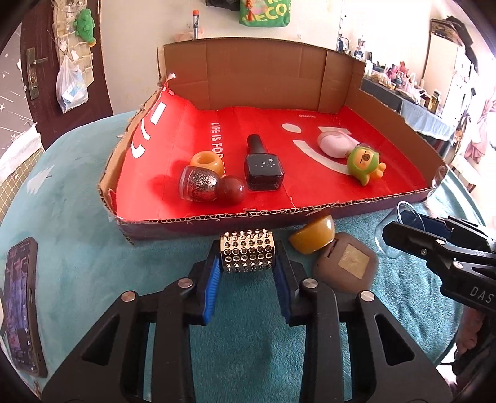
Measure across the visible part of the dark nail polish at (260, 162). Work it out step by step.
Real size: about 3.4 cm
Endpoints: (244, 162), (280, 162)
Apparent size = 280 - 244 = 36 px
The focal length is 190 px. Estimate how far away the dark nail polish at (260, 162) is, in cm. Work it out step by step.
Distance = focal length * real size / apparent size = 190 * 3.4 / 36 = 17.9 cm
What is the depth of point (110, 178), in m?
0.107
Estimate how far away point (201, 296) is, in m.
0.071
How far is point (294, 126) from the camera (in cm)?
28.9
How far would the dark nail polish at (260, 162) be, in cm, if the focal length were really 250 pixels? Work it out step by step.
Distance = focal length * real size / apparent size = 250 * 3.4 / 36 = 23.6 cm
